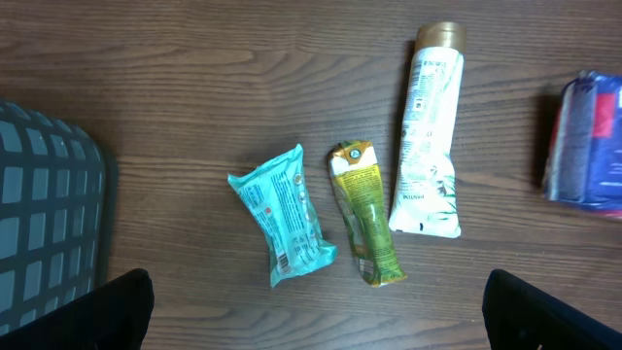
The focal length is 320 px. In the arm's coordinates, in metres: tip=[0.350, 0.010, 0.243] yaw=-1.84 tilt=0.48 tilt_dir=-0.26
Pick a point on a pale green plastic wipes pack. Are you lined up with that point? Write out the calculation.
Pale green plastic wipes pack: pixel (270, 190)
Going straight down, the gripper lands at: (312, 215)
Gap right in the picture ≈ -0.042 m
Gap up in the picture ≈ 0.025 m
Picture right, in the arm's axes = (cos(yaw), sin(yaw)) = (cos(-1.84), sin(-1.84)) = (-0.266, -0.964)
Picture up, in the arm's axes = (-sin(yaw), cos(yaw)) = (0.964, -0.266)
Move = gap right × picture right + gap up × picture up = -0.042 × (-0.266, -0.964) + 0.025 × (0.964, -0.266) = (0.035, 0.034) m
Goal = tip + move = (0.350, 0.010) + (0.035, 0.034) = (0.385, 0.044) m
Distance to move = √(0.035² + 0.034²) = 0.049 m
Lined up (within 0.02 m)? 0.049 ≥ 0.02, so no
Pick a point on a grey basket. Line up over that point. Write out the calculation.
Grey basket: pixel (52, 160)
Going straight down, the gripper lands at: (312, 215)
Gap right in the picture ≈ -0.200 m
Gap up in the picture ≈ 0.048 m
Picture right, in the arm's axes = (cos(yaw), sin(yaw)) = (cos(-1.84), sin(-1.84)) = (-0.266, -0.964)
Picture up, in the arm's axes = (-sin(yaw), cos(yaw)) = (0.964, -0.266)
Move = gap right × picture right + gap up × picture up = -0.200 × (-0.266, -0.964) + 0.048 × (0.964, -0.266) = (0.099, 0.180) m
Goal = tip + move = (0.350, 0.010) + (0.099, 0.180) = (0.449, 0.190) m
Distance to move = √(0.099² + 0.180²) = 0.205 m
Lined up before the move (within 0.02 m)? 0.205 ≥ 0.02, so no
